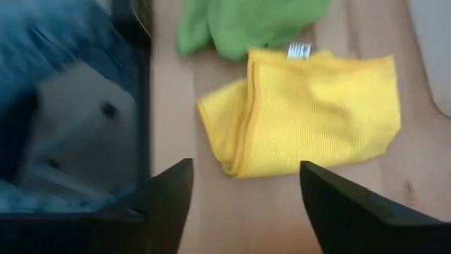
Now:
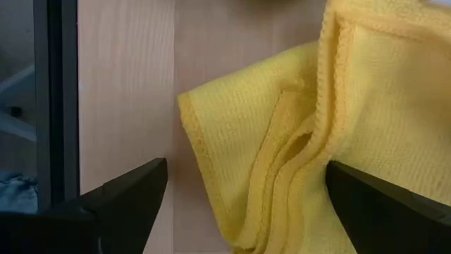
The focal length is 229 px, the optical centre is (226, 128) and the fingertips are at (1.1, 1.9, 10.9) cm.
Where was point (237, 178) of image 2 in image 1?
[221, 134]
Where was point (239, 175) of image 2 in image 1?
[222, 133]
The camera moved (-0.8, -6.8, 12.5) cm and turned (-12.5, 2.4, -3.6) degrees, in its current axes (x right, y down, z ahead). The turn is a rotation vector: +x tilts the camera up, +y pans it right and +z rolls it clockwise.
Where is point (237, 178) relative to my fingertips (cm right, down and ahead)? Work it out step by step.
In image 1: (221, 134)
Lens distortion: small
Corrected for the turn = (221, 134) rotated by (12.5, -2.4, 3.6) degrees = (212, 83)
Shift in y = 83 - 178 = -95 px
Pixels from centre = 83 - 128 = -45 px
Depth = (focal length · move down - pixels from centre · move ahead) / shift = (229 · (-6.8) - (-45) · 12.5) / (-95) = (-1557.2 - (-562.5)) / (-95) = -994.7 / (-95) = 10.5 cm
Right of the camera = (x - centre x) · depth / focal length = (237 - 226) · 10.5 / 229 = 0.5 cm
Down from the camera = (y - centre y) · depth / focal length = (178 - 128) · 10.5 / 229 = 2.3 cm
From the fingertips = (right, down, depth) - fingertips = (0.5, 2.3, 10.5) - (1.1, 1.9, 10.9) = (-0.6, 0.4, -0.4) cm
Between the fingers? yes
